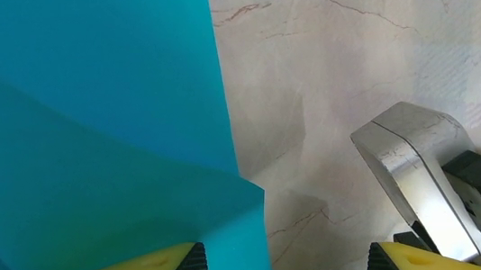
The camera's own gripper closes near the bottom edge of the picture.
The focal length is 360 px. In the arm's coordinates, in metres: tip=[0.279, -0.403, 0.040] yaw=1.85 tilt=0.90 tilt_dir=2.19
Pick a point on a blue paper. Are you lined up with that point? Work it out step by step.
Blue paper: pixel (119, 161)
Spot straight below the gripper: (238, 238)
Error right in the image ~ -0.032 m
Error up in the image ~ 0.031 m
Image right, in the arm's axes = (cos(yaw), sin(yaw)) = (cos(1.85), sin(1.85)) = (-0.276, 0.961)
Image up, in the arm's axes = (-sin(yaw), cos(yaw)) = (-0.961, -0.276)
Move = error right * image right + error up * image up = -0.032 * (-0.276, 0.961) + 0.031 * (-0.961, -0.276) = (-0.021, -0.039) m
Target = tip + move = (0.279, -0.403) + (-0.021, -0.039) = (0.258, -0.442) m
Distance to move = sqrt((-0.021)**2 + (-0.039)**2) = 0.044 m
Lined up (within 0.02 m)? 0.044 >= 0.02, so no
